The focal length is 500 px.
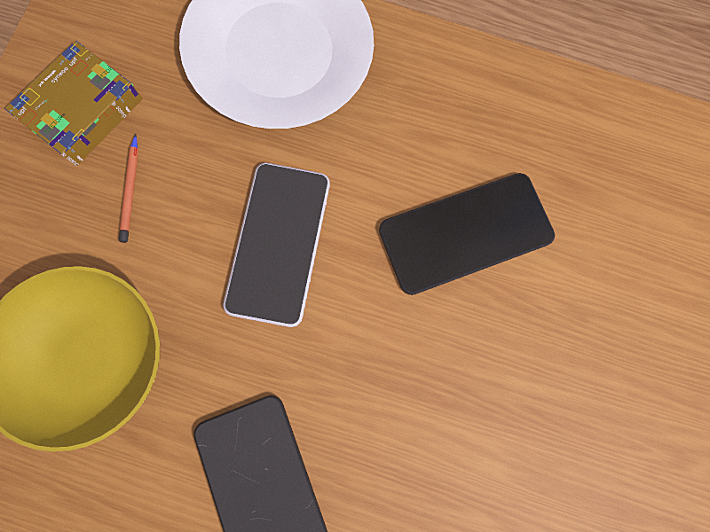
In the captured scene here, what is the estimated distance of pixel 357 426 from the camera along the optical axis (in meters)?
0.423

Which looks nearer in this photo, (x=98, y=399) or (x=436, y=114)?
(x=98, y=399)

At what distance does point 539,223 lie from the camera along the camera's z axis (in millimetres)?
458

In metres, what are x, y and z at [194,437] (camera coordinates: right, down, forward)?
(-0.132, 0.142, 0.409)

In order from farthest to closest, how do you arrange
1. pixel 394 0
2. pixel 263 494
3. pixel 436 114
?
1. pixel 394 0
2. pixel 436 114
3. pixel 263 494

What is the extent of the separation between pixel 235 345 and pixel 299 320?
0.060 metres

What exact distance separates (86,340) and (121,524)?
15.2cm

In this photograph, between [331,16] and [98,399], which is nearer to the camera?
[98,399]

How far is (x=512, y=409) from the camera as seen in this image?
43.2 centimetres

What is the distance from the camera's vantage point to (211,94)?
46.0cm

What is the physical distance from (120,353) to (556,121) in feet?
1.505

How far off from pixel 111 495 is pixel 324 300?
0.235 m

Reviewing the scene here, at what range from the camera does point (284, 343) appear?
0.434 metres

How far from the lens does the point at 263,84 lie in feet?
1.567

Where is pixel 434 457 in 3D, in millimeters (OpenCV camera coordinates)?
(67, 163, 421)

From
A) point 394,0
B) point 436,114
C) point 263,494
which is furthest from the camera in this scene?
point 394,0

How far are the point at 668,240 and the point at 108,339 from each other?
1.696 ft

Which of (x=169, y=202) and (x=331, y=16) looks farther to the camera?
(x=331, y=16)

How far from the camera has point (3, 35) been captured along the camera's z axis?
53.45 inches

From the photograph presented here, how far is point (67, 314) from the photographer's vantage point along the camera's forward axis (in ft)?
1.395

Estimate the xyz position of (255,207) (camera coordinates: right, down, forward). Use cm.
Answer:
(-9.0, -5.3, 44.9)

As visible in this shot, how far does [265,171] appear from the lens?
0.456 m

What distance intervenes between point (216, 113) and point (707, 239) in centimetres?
48.3
